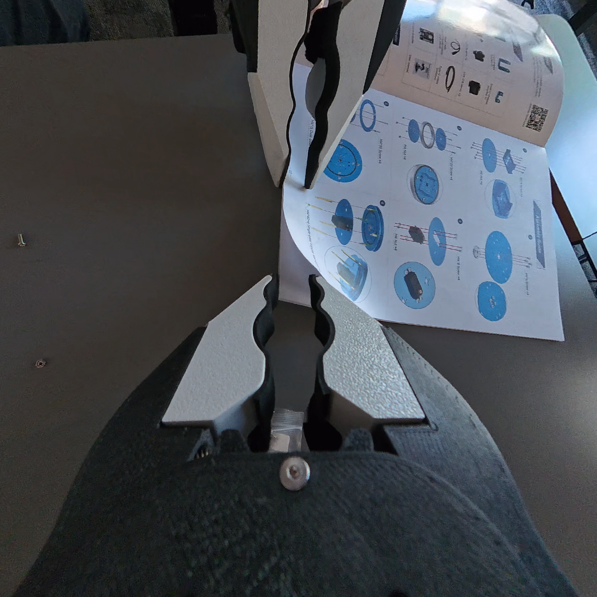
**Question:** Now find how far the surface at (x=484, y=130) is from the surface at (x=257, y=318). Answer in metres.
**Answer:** 0.315 metres

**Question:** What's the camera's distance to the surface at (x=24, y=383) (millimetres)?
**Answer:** 137 millimetres

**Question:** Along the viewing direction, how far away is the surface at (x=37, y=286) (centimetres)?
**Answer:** 14.5 centimetres

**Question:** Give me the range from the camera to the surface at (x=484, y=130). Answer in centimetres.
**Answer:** 25.5 centimetres

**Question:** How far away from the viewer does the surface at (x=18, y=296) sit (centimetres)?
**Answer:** 14.2 centimetres

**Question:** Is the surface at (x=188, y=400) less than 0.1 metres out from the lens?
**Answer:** yep

